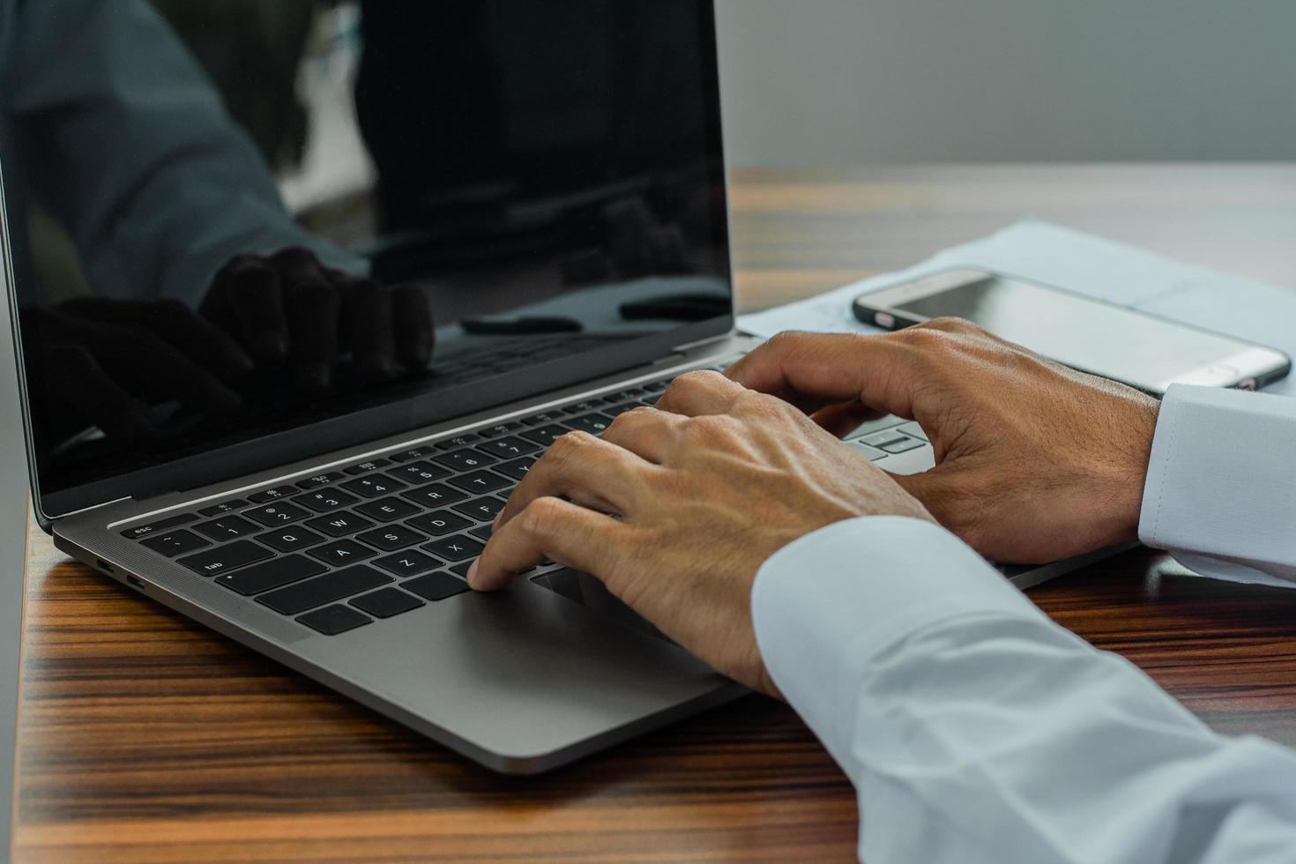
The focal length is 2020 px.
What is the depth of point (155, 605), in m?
0.547
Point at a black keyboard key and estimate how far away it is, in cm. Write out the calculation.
Location: (323, 590)
Endpoints: (256, 601), (391, 577)
Size in pixels = √((391 − 256)² + (601 − 577)²) = 137 px
True size ≈ 3.6 cm
Distance = focal length × true size ÷ size in pixels = 2020 × 3.6 ÷ 137 = 53.1 cm
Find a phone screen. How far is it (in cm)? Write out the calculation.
Location: (1080, 331)
Endpoints: (898, 305), (1248, 346)
Size in pixels = √((1248 − 898)² + (346 − 305)²) = 352 px
True size ≈ 13.4 cm
Distance = focal length × true size ÷ size in pixels = 2020 × 13.4 ÷ 352 = 76.9 cm
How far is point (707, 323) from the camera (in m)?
0.742
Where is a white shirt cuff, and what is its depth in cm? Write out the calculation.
Location: (860, 607)
Endpoints: (765, 663), (967, 547)
Size in pixels = √((967 − 765)² + (663 − 547)²) = 233 px
True size ≈ 5.5 cm
Distance = focal length × true size ÷ size in pixels = 2020 × 5.5 ÷ 233 = 47.7 cm
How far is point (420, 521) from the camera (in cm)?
58.0
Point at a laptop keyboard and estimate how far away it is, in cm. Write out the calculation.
Location: (394, 521)
Endpoints: (122, 534), (912, 424)
Size in pixels = √((912 − 122)² + (534 − 424)²) = 798 px
True size ≈ 22.7 cm
Distance = focal length × true size ÷ size in pixels = 2020 × 22.7 ÷ 798 = 57.5 cm
